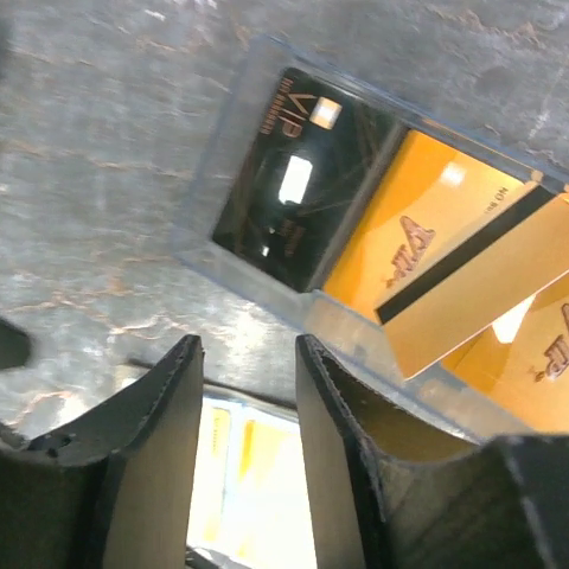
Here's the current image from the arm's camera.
After img = np.flipud(img), which side of the orange-gold credit card near (568, 360) is the black credit card near (327, 139) on, right or left?
Left
If you numbered the orange-gold credit card near (568, 360) and the black credit card near (327, 139) from right to left, which would get number 1: the black credit card near (327, 139) or the orange-gold credit card near (568, 360)?
The orange-gold credit card
